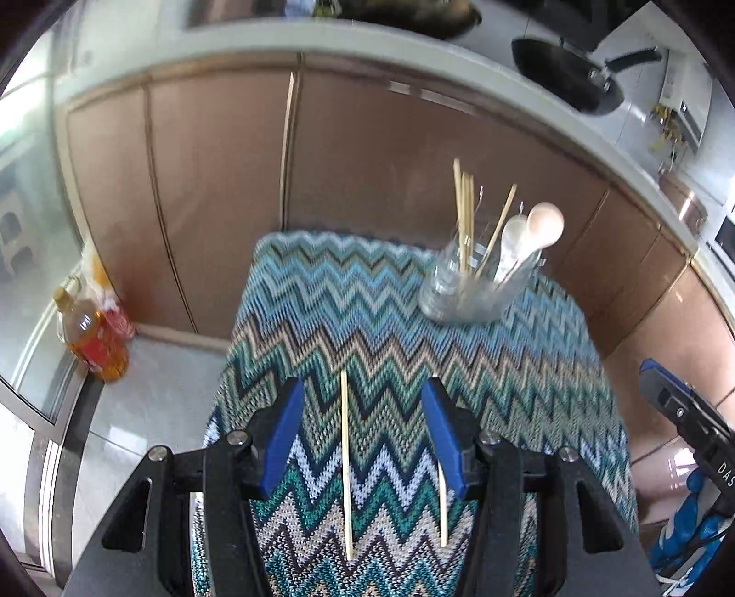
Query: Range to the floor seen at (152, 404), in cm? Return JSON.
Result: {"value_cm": 61.3}
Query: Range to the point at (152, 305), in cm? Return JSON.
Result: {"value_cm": 60.7}
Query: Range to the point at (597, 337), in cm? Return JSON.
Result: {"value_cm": 70.3}
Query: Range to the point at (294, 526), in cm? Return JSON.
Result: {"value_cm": 18.4}
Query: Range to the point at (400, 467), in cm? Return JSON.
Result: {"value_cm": 23.9}
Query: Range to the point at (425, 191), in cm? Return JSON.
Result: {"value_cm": 40.6}
